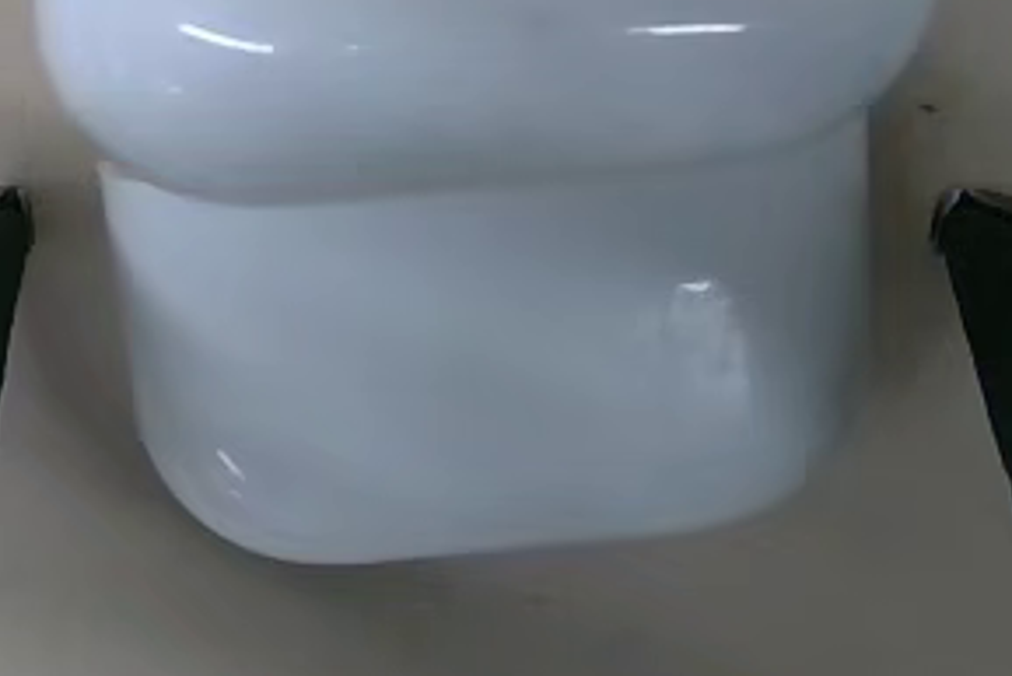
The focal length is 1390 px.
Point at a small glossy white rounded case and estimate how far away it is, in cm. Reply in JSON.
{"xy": [470, 110], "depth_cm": 7.3}
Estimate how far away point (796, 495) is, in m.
0.10
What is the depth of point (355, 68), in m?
0.07
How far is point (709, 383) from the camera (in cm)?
8.6
